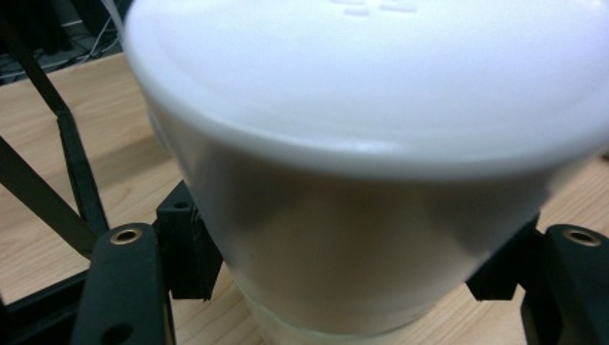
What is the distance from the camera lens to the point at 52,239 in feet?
0.672

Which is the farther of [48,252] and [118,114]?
[118,114]

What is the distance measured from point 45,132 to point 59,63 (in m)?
1.891

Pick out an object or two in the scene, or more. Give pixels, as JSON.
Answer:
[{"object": "white lid", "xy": [359, 86]}]

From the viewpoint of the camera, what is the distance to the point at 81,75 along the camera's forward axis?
1.116 feet

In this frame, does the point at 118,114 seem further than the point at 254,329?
Yes

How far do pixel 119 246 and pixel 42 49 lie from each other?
2351mm

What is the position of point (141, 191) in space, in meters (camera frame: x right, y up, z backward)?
(-0.122, -0.014, -0.232)

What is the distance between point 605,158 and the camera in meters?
0.251

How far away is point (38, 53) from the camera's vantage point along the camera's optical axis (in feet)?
5.777

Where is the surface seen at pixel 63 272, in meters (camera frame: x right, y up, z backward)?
(-0.148, -0.061, -0.190)

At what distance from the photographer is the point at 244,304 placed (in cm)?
17.8

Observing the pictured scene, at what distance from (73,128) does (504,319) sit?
35.3 cm

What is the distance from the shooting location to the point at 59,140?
27.0 cm

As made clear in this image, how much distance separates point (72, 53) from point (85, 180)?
204.1 centimetres

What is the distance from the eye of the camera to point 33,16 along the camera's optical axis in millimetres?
1653

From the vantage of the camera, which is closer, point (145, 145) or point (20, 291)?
point (20, 291)

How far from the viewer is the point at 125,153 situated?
26.0cm
